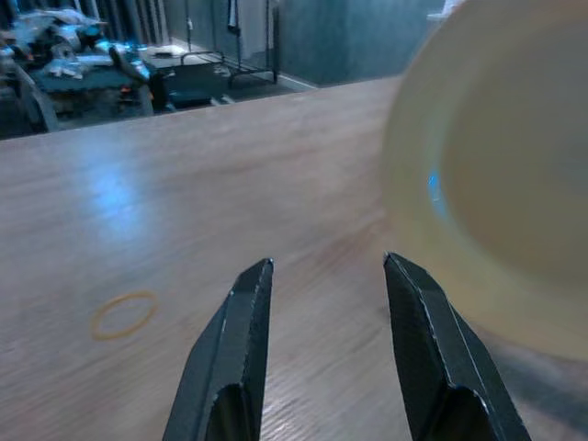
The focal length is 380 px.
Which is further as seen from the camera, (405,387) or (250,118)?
(250,118)

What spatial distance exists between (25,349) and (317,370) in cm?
17.5

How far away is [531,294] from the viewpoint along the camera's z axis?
0.199 m

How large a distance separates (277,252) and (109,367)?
0.145m

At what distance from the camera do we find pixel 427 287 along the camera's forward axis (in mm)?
87

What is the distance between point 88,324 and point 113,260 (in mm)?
63

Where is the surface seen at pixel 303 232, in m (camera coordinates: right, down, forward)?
(0.006, 0.011, 0.333)

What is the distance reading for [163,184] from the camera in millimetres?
393

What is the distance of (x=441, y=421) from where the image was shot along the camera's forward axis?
0.069m

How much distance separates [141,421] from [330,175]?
30.8 cm

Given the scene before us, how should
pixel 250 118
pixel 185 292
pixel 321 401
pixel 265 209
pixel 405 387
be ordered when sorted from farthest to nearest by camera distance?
pixel 250 118 > pixel 265 209 > pixel 185 292 > pixel 321 401 > pixel 405 387

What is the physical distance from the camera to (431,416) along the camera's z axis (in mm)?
70

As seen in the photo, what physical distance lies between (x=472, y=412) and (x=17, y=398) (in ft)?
0.762

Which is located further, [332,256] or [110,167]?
[110,167]

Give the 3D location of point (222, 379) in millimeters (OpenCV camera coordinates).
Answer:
(-13, 28, 66)

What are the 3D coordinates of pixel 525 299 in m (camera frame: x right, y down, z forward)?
(0.123, 0.042, 0.200)

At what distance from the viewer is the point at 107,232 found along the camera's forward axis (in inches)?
12.65

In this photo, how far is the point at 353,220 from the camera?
0.355 m

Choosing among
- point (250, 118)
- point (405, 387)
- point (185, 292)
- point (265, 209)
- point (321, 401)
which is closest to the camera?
point (405, 387)

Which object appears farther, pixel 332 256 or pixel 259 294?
pixel 332 256

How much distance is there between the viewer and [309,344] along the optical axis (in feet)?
0.777

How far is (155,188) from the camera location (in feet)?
1.262

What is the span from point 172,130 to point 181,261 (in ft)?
0.943
